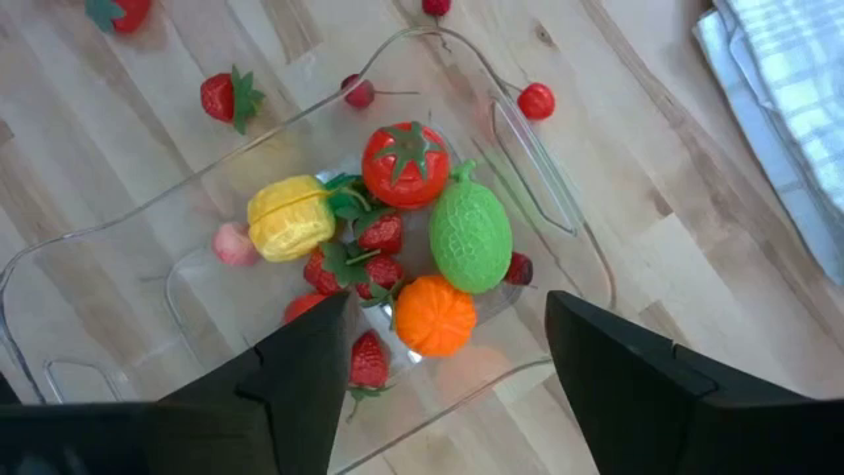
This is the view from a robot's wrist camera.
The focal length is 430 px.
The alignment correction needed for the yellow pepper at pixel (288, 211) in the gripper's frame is 89 mm to the left and 21 mm down.
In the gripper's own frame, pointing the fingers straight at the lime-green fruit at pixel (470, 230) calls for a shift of 19 mm to the right and 30 mm down.
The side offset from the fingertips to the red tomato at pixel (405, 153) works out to 19 mm to the left.
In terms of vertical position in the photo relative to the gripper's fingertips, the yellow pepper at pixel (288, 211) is further up.
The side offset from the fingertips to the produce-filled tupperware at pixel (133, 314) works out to 211 mm to the left.
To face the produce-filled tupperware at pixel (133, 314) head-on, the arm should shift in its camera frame down.
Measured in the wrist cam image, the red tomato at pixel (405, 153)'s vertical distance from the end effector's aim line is 13 mm up.
